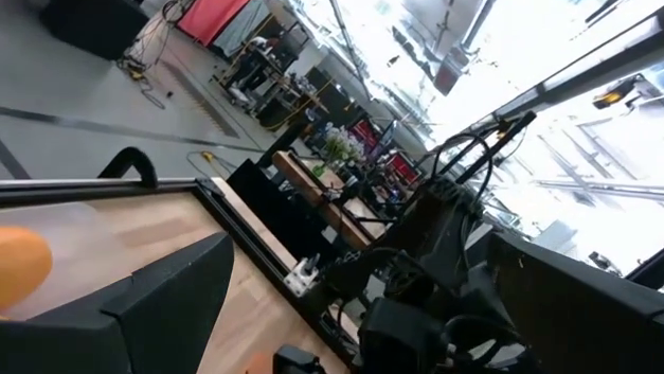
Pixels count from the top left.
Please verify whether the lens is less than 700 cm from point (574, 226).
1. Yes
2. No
1.

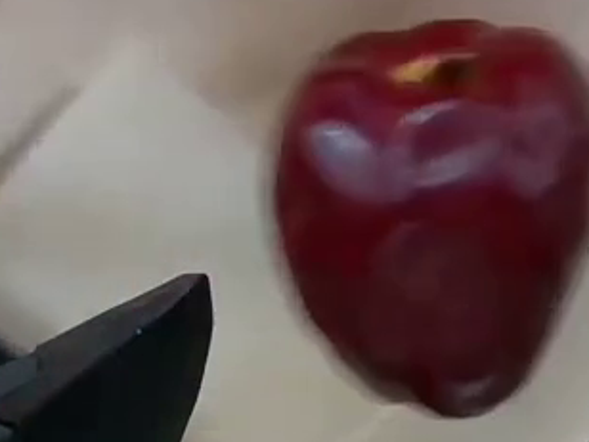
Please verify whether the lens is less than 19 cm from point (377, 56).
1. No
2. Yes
2.

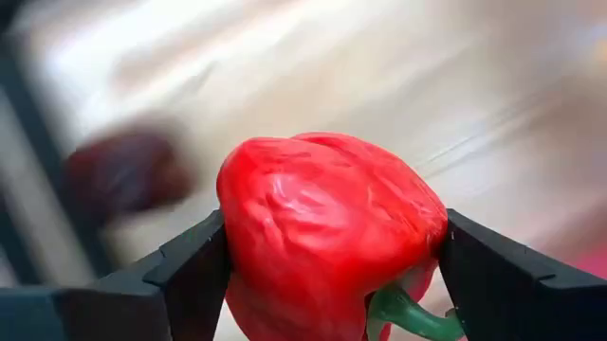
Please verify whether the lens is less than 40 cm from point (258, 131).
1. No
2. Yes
2.

